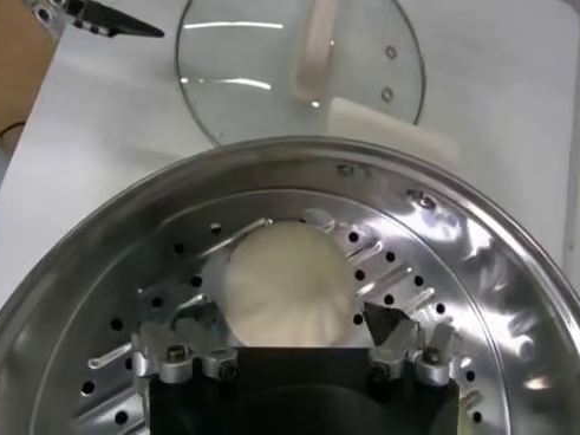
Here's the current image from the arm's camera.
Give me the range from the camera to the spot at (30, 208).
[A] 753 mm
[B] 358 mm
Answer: [B]
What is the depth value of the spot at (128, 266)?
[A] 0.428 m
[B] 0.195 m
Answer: [B]
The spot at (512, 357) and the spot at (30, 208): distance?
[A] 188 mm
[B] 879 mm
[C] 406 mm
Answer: [C]
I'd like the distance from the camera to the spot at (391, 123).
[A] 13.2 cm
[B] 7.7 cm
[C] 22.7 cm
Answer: [C]
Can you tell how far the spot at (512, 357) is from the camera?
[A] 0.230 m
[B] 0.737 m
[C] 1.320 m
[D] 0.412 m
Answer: [A]
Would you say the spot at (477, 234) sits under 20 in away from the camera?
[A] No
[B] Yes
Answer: [B]
